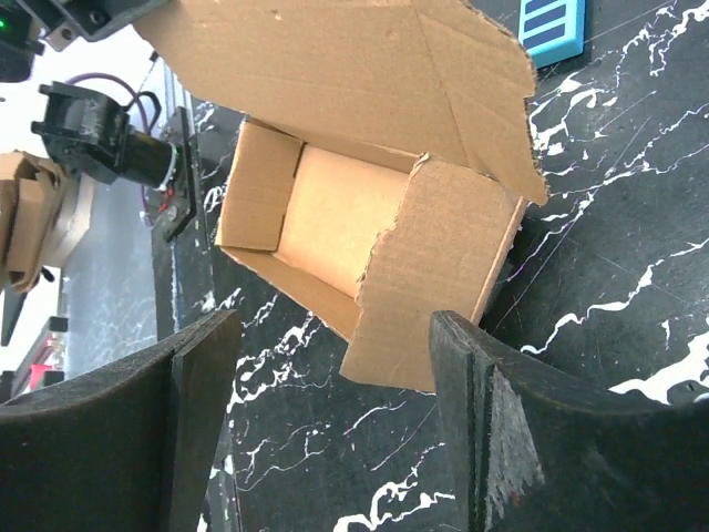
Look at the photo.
In the frame, is the box @ (384,177) right or left of the jaws?
right
For the gripper to distance itself from the small blue ribbed block @ (550,22), does it need to move left or right?
left
The direction from the small blue ribbed block @ (550,22) to the box @ (384,177) in the image: down or up?
down
